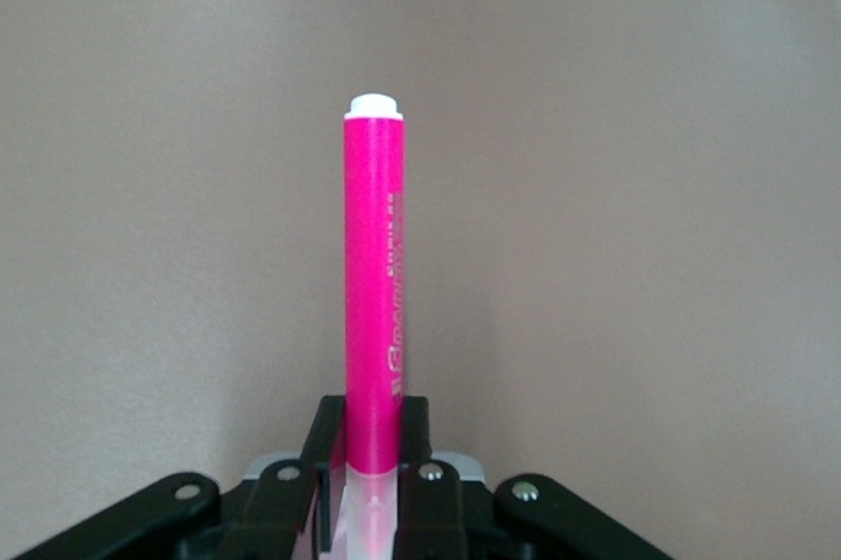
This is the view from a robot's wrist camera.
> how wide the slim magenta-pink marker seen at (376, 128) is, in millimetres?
14mm
